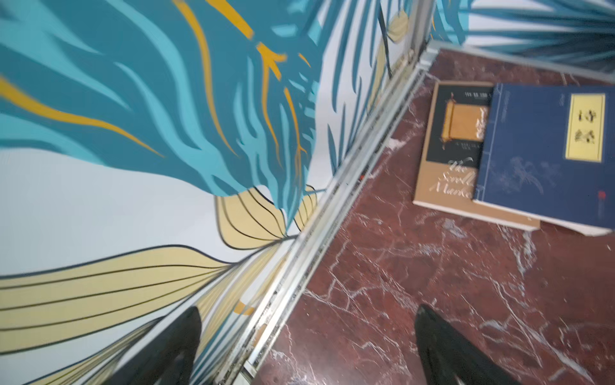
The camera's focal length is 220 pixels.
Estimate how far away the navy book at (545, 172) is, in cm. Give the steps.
True size: about 18.6 cm
Opposite edges: (544, 220), (547, 86)
Size in pixels = sqrt((547 - 544)^2 + (220 - 86)^2) = 134 px
Distance = focal length * true size / size in pixels = 220 * 18.6 / 134 = 30.5 cm
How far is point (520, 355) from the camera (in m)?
0.250
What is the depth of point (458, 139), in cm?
32.9
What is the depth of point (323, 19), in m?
0.210
